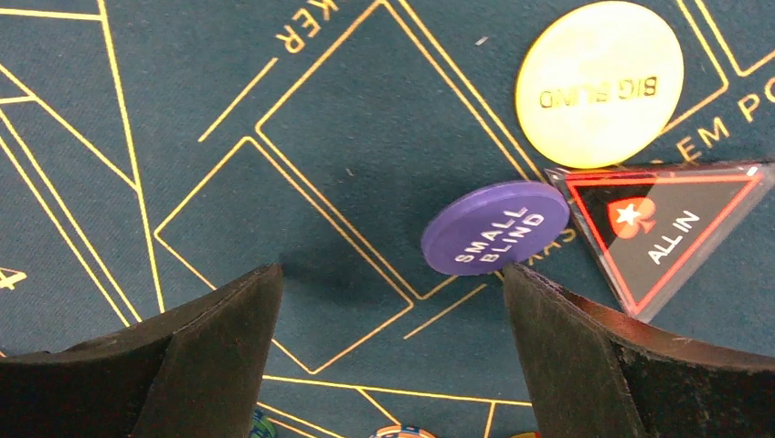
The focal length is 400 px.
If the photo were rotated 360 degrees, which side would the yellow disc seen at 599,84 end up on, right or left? Right.
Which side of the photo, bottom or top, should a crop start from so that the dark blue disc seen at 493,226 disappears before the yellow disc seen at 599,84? Bottom.
